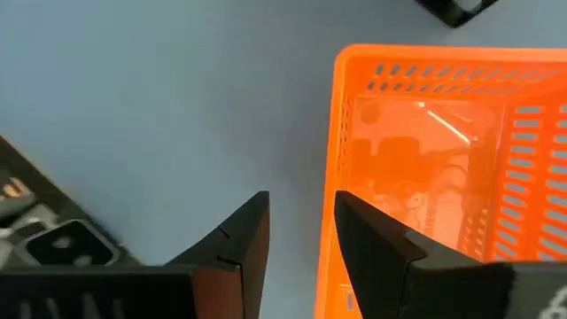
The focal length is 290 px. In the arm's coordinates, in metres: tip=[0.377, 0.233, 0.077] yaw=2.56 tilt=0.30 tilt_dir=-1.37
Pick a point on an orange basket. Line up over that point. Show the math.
Orange basket: pixel (447, 129)
Where the gripper would land: (325, 172)
Gap right in the image ≈ 0.071 m
Gap up in the image ≈ 0.027 m
Image right, in the arm's axes = (cos(yaw), sin(yaw)) = (cos(2.56), sin(2.56)) = (-0.836, 0.549)
Image up, in the arm's axes = (-sin(yaw), cos(yaw)) = (-0.549, -0.836)
Move = gap right · image right + gap up · image up = 0.071 · (-0.836, 0.549) + 0.027 · (-0.549, -0.836) = (-0.074, 0.016) m
New position = tip + move = (0.377, 0.233) + (-0.074, 0.016) = (0.303, 0.249) m
Distance to move = √((-0.074)² + 0.016²) = 0.076 m
Lined up to begin with (within 0.02 m)? 0.076 ≥ 0.02, so no
